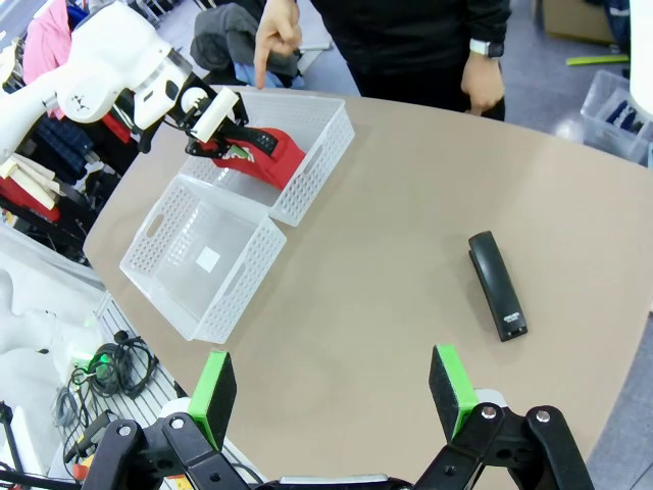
Depth comparison of the point at x=333, y=87 and the point at x=288, y=356: the farther is the point at x=333, y=87.
Depth comparison of the point at x=330, y=241 and the point at x=508, y=349: the farther is the point at x=330, y=241.
Depth comparison of the point at x=585, y=303 and the point at x=51, y=19: the farther is the point at x=51, y=19.
The estimated depth of the point at x=106, y=65 from the camera is 39 centimeters.
The estimated distance from the point at x=333, y=87 to the point at x=288, y=356 is 211 centimeters.
